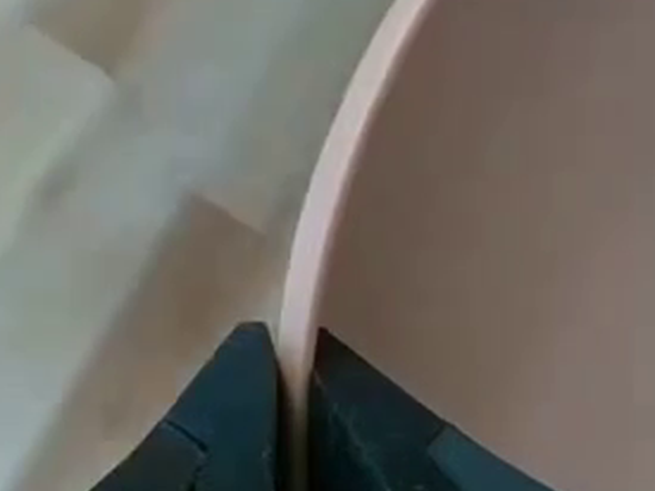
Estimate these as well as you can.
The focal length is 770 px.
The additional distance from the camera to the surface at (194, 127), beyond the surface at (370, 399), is 19.3 cm.
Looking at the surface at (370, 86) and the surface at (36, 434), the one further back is the surface at (36, 434).
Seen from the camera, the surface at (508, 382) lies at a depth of 13.6 cm.
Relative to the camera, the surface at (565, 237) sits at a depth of 14.1 cm.
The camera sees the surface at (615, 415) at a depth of 15.1 cm.
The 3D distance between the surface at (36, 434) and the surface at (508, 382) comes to 16.7 cm.
